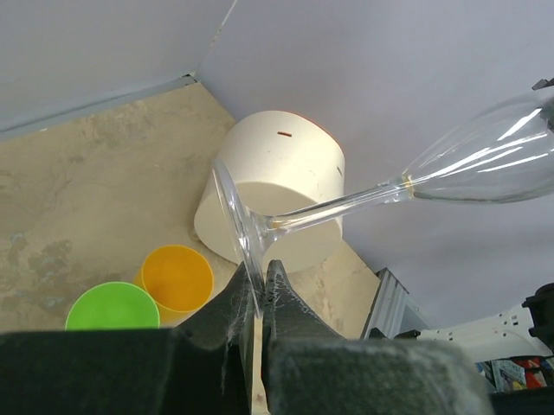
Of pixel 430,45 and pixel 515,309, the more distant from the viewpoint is pixel 430,45.
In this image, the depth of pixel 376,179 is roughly 81.3cm.
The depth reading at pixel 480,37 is 59.8cm.
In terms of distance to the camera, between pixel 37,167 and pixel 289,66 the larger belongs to pixel 289,66.
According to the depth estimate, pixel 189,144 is 72.7cm from the camera.
